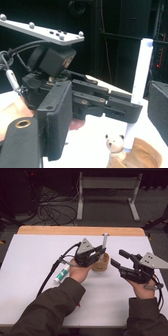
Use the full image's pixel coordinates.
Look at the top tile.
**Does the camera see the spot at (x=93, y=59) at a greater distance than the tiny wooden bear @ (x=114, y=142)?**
Yes.

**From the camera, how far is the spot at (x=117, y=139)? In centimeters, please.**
23.2

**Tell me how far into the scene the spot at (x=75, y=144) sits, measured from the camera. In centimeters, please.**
36.3

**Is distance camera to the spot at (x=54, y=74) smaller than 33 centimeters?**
Yes.

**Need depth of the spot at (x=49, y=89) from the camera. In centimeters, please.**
17.1

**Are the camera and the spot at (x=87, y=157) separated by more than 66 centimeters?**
No.

